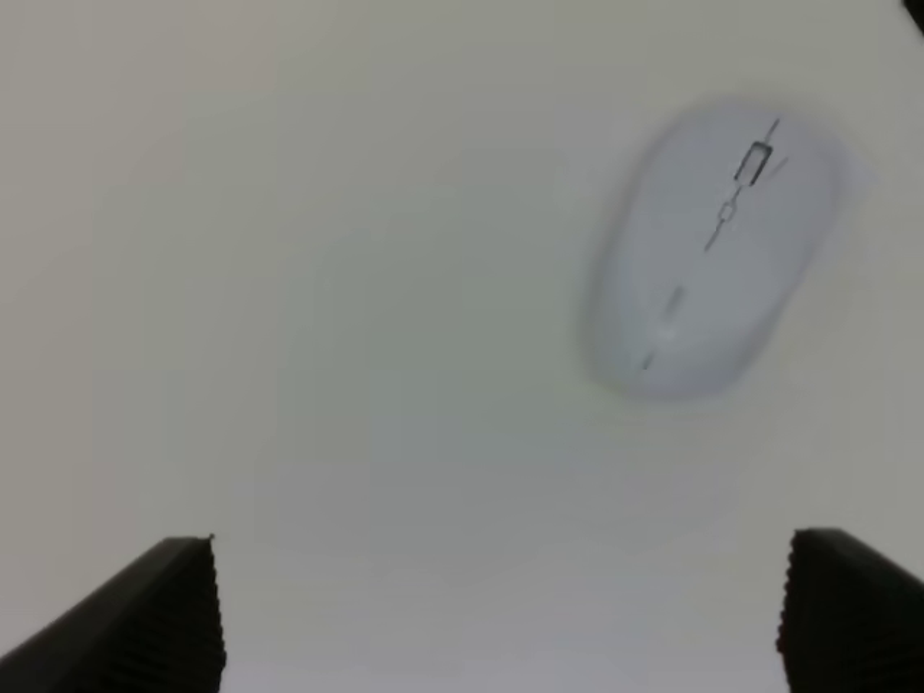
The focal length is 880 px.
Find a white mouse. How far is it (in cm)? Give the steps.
Position in the image: (739, 191)
Edge pixels: (626, 389), (785, 112)
Size in the image = sqrt((785 - 626)**2 + (389 - 112)**2) = 319 px
Physical size ~ 11.1 cm
Depth = focal length * physical size / size in the image = 880 * 11.1 / 319 = 30.6 cm
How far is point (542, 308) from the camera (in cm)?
32.2
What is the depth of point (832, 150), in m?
0.306
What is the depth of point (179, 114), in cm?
36.2
